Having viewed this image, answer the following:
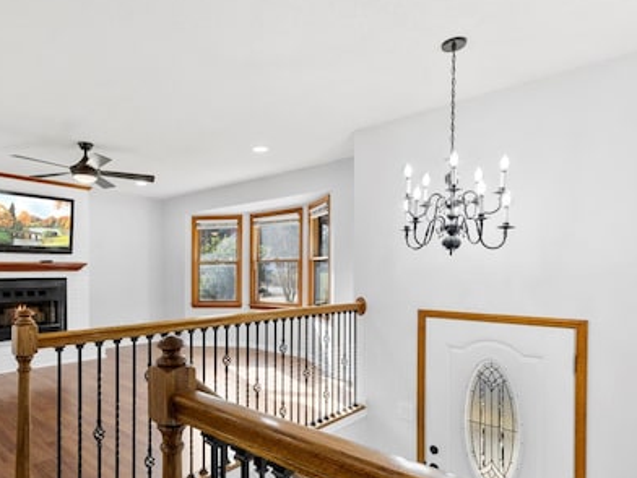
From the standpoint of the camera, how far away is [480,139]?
11.4 ft

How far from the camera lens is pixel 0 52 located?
7.64 ft

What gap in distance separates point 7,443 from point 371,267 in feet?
10.6

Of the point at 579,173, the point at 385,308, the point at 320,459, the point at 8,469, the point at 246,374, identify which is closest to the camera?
the point at 320,459

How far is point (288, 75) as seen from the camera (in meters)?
2.95

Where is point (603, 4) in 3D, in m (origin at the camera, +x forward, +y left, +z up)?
(2.44, -1.36, 1.14)

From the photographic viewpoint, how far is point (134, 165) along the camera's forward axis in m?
4.97

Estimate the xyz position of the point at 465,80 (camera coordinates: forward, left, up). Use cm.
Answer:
(321, -96, 107)

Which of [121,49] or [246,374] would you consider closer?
[121,49]

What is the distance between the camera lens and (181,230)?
7126 mm

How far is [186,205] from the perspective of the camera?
706 centimetres

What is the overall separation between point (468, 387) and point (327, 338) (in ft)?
6.37

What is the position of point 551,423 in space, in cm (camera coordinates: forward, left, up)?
(301, -150, -123)

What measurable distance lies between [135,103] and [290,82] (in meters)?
1.21

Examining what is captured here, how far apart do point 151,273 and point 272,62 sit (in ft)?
17.9

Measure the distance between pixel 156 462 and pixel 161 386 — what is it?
2004mm

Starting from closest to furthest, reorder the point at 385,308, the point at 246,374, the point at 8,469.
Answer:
1. the point at 8,469
2. the point at 385,308
3. the point at 246,374

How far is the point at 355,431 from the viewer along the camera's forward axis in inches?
148

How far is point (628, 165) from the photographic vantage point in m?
2.94

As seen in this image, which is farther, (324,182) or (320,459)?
(324,182)

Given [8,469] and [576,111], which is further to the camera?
[576,111]

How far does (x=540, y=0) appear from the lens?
2356 mm

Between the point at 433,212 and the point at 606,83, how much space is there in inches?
51.1
